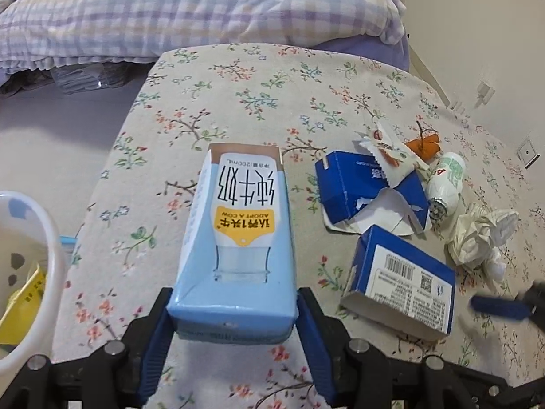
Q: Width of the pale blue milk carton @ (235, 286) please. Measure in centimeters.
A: The pale blue milk carton @ (235, 286): about 4.6cm.
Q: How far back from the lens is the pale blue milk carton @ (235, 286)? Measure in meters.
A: Approximately 0.099m.
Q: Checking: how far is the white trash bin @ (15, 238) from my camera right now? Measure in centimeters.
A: 26.3cm or so.
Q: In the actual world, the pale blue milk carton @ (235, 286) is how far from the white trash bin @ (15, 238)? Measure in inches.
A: 12.7in or so.
